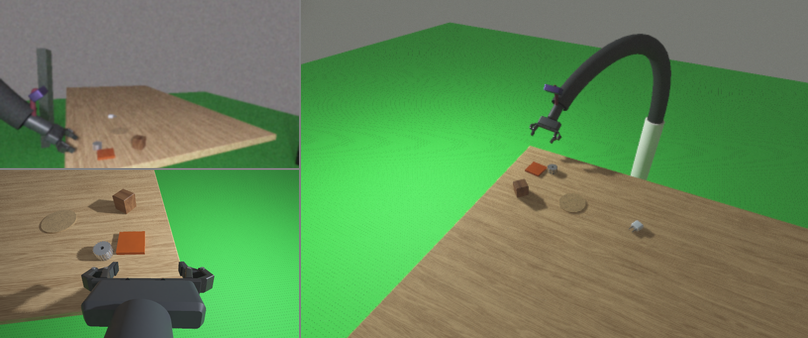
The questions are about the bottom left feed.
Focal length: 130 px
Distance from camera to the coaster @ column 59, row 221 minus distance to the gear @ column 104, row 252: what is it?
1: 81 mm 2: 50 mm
1
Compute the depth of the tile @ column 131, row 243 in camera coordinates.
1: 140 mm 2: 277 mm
2
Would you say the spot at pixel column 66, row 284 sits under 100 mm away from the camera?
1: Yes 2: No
2
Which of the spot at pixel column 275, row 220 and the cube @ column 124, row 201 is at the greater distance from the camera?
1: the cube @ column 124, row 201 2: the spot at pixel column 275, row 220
2
